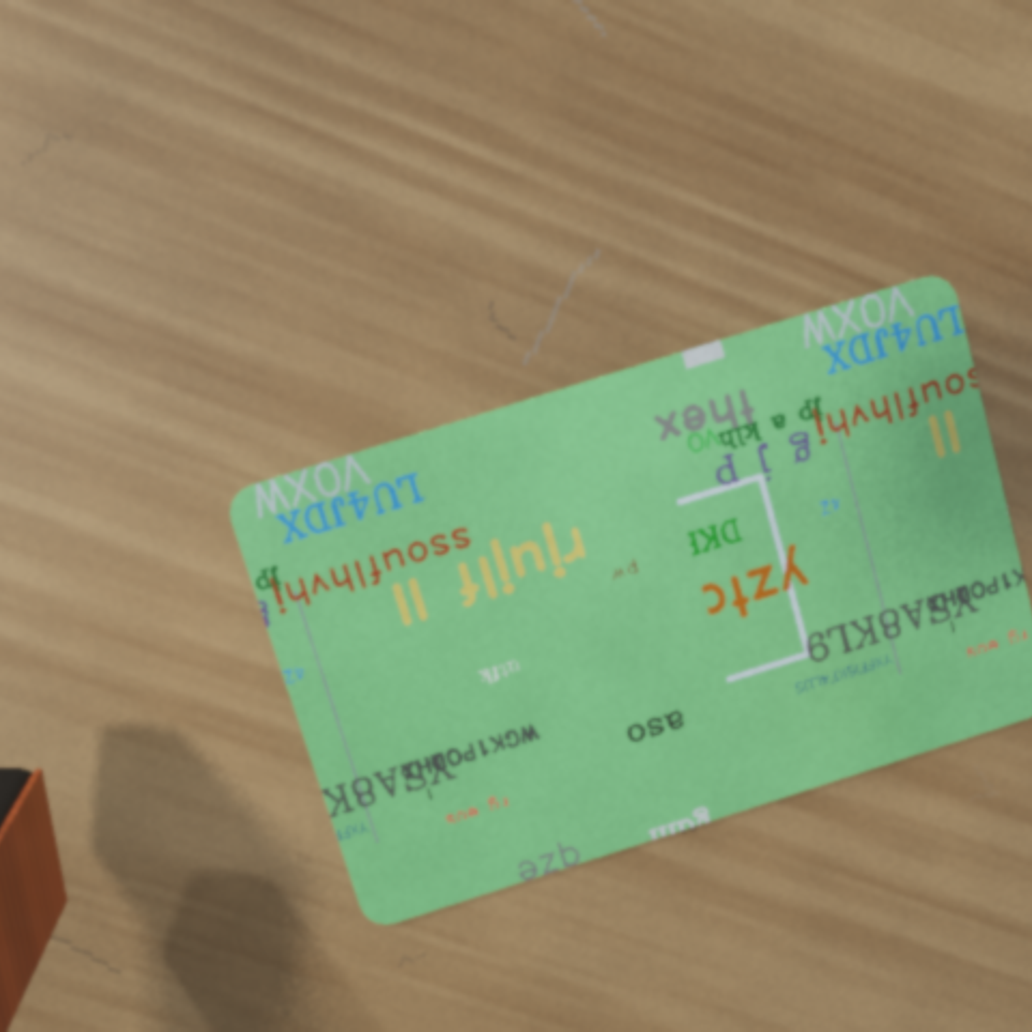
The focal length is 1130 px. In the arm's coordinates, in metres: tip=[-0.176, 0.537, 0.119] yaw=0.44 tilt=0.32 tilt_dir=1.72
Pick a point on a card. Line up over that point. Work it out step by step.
Card: at (648, 598)
Going straight down, the gripper lands at: (548, 767)
Error right in the picture: about 0.011 m
Error up in the picture: about 0.019 m
Picture right, in the arm's axes = (cos(yaw), sin(yaw)) = (cos(0.44), sin(0.44)) = (0.905, 0.426)
Picture up, in the arm's axes = (-sin(yaw), cos(yaw)) = (-0.426, 0.905)
Move = error right * picture right + error up * picture up = 0.011 * (0.905, 0.426) + 0.019 * (-0.426, 0.905) = (0.002, 0.022) m
New position = tip + move = (-0.176, 0.537) + (0.002, 0.022) = (-0.174, 0.559) m
Distance to move = sqrt(0.002^2 + 0.022^2) = 0.022 m
Lined up before moving (within 0.02 m)? 0.022 >= 0.02, so no
